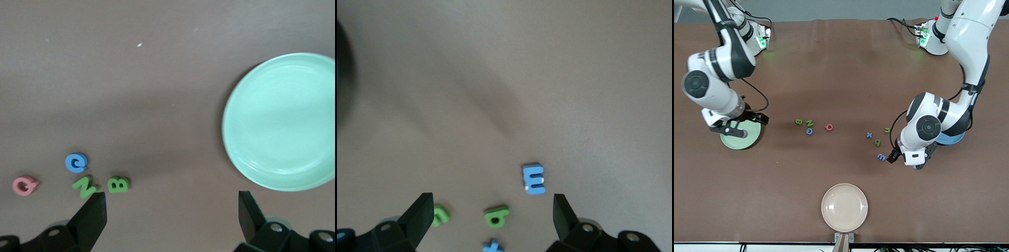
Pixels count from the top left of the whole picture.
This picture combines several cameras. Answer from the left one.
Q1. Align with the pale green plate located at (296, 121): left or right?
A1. right

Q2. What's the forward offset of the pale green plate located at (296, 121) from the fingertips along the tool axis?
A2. roughly 172 millimetres

